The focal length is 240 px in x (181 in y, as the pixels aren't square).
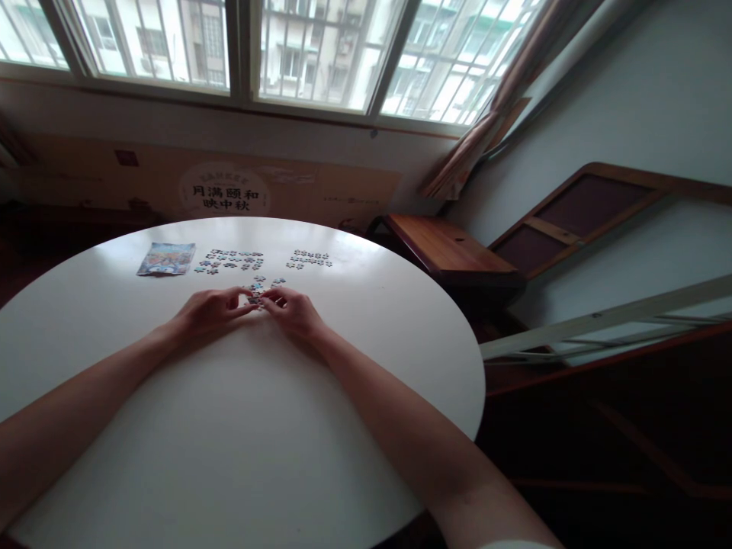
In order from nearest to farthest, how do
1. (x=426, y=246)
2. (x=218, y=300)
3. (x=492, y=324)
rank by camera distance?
(x=218, y=300) < (x=426, y=246) < (x=492, y=324)

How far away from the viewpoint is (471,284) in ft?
4.362

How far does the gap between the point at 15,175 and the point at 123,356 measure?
5.825 feet

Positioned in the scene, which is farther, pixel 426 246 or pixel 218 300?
pixel 426 246

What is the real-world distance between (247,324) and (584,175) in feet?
5.007

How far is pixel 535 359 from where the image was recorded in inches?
56.42

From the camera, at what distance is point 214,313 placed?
0.301 metres

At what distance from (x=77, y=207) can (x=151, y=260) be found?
1.470 meters

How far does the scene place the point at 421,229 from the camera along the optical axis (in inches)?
59.24

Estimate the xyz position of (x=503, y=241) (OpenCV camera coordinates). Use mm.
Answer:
(679, -228, 1529)

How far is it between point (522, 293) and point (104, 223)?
2.416 meters

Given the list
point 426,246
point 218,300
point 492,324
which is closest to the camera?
point 218,300

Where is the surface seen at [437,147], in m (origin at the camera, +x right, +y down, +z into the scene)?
(0.378, -0.964, 1.564)

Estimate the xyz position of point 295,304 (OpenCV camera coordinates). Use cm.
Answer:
(-10.7, 6.0, 35.2)

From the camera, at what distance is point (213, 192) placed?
1.255 meters

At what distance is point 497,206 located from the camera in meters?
1.569

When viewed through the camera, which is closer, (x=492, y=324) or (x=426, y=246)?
(x=426, y=246)

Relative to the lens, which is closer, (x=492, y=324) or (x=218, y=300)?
(x=218, y=300)

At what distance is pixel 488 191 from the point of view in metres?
1.605

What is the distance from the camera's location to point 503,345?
1.034 meters

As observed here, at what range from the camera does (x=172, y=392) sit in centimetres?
23.9

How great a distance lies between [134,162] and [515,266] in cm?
207.2

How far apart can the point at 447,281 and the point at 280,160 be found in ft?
3.996
